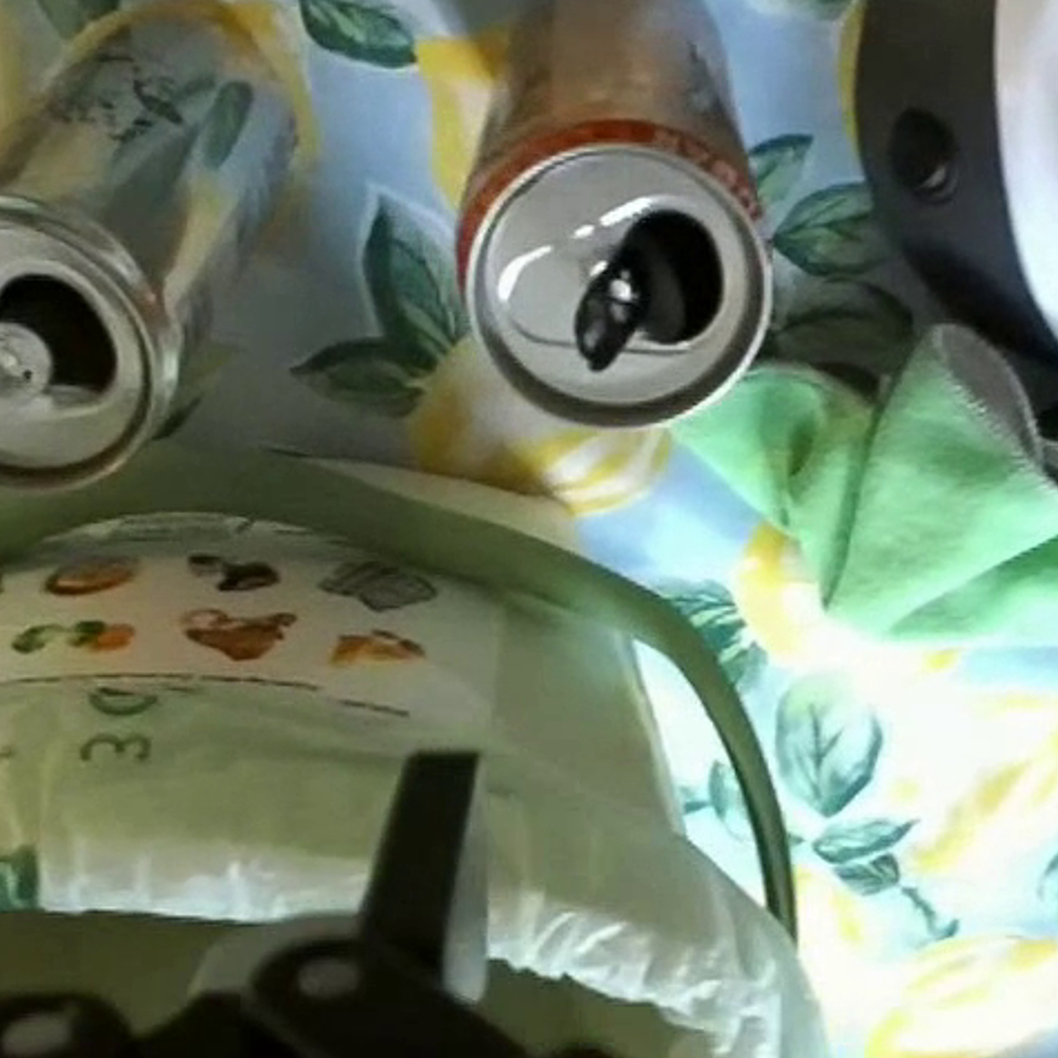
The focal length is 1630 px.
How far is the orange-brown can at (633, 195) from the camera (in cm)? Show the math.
True size ~ 5.2 cm
Opposite edges: (460, 214), (752, 182)
Size in pixels = sqrt((752 - 460)**2 + (214 - 182)**2) = 294 px
Depth = focal length * true size / size in pixels = 1630 * 5.2 / 294 = 28.8 cm
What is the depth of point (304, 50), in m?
0.420
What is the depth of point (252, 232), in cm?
37.5
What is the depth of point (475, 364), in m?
0.464
